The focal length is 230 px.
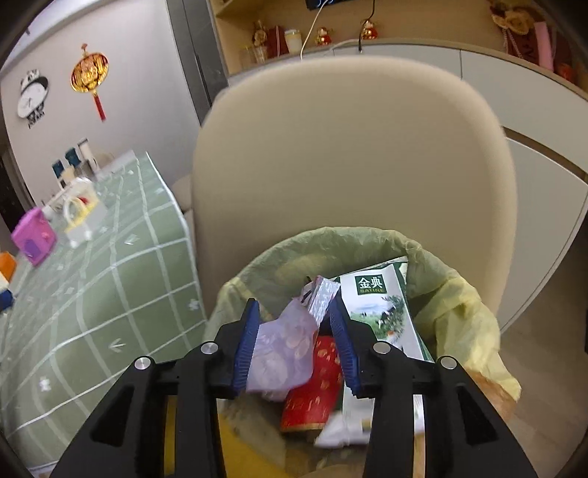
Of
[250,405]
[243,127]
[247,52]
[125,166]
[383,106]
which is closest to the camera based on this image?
[250,405]

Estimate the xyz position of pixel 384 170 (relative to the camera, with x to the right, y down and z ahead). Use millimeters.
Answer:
(84, -65, 195)

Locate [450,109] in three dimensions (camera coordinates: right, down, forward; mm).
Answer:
(134, -113, 140)

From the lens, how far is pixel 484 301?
159 millimetres

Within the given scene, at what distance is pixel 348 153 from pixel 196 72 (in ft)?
6.143

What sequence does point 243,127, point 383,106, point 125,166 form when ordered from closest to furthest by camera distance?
point 383,106, point 243,127, point 125,166

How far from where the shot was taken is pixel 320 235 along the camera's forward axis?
232 mm

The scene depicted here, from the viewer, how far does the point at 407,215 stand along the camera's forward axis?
0.199 metres

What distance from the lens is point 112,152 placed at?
4.754 ft

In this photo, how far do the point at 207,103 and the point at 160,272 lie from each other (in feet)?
5.909

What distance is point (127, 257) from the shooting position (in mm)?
171

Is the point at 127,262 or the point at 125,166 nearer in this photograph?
the point at 127,262

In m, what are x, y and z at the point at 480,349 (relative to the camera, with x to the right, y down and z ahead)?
(0.122, 0.070, 0.099)

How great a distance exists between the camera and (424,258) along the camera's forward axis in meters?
0.182

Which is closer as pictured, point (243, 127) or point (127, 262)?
point (127, 262)

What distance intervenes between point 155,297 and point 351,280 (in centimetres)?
18.6

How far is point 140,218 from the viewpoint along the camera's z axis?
212 mm

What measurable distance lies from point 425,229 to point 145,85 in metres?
2.284

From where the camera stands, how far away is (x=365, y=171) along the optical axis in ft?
0.672

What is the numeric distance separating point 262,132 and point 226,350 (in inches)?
8.75

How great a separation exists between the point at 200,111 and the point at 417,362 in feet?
7.227

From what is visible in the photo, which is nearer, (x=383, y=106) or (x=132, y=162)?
(x=383, y=106)

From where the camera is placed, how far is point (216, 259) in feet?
0.977
